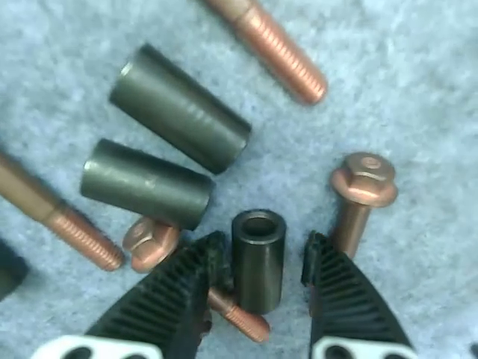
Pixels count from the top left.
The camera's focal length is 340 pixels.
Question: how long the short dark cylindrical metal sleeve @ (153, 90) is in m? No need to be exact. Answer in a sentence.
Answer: Physically, the short dark cylindrical metal sleeve @ (153, 90) is about 0.03 metres in length.

